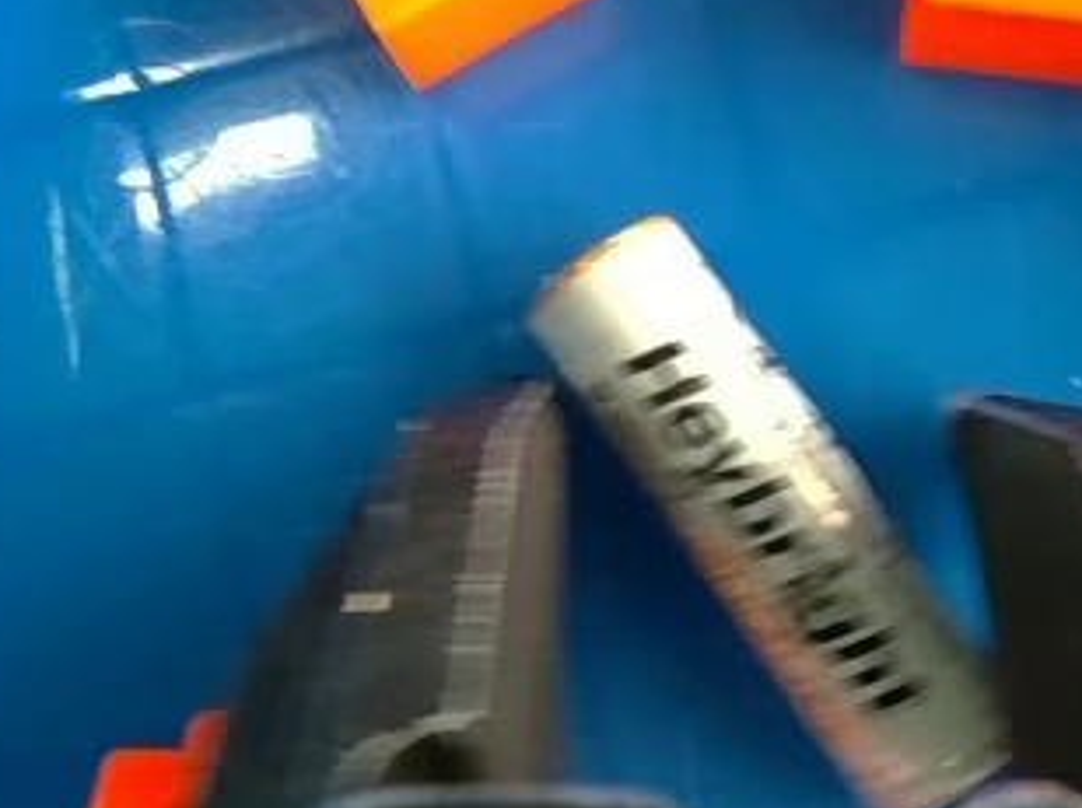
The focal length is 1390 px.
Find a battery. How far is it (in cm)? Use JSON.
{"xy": [782, 522], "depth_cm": 9.8}
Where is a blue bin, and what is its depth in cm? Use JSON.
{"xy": [19, 264], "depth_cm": 11.1}
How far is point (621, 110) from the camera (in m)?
0.111
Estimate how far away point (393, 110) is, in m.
0.112
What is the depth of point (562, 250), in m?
0.110
